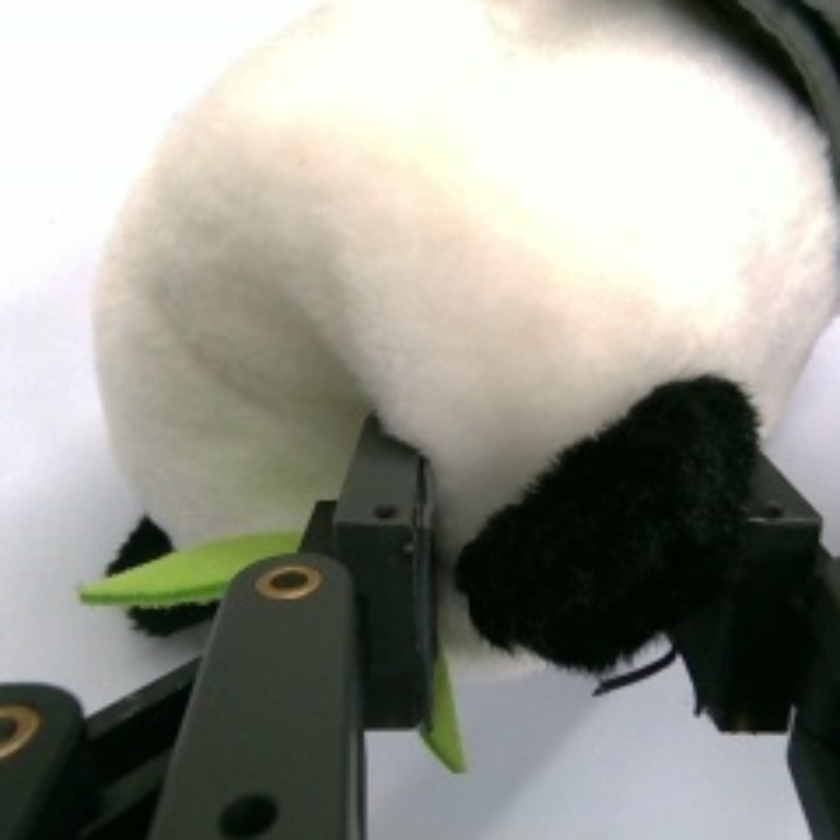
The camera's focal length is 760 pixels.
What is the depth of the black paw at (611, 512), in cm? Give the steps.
Physical size: about 2.1 cm
Edges: (567, 449), (683, 615)
Size in the image = sqrt((683 - 567)^2 + (615 - 449)^2) = 203 px
Depth = focal length * physical size / size in the image = 760 * 2.1 / 203 = 7.9 cm
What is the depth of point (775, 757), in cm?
19.7
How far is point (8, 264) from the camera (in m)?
0.188
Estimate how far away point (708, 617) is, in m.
0.079
